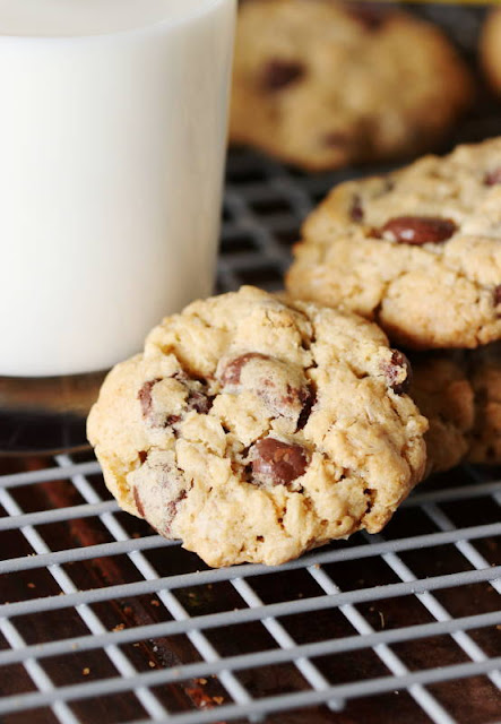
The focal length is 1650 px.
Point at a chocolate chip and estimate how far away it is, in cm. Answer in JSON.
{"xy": [420, 229], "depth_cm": 35.8}
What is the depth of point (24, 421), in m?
0.361
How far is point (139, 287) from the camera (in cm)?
34.9
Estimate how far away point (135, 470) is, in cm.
32.5
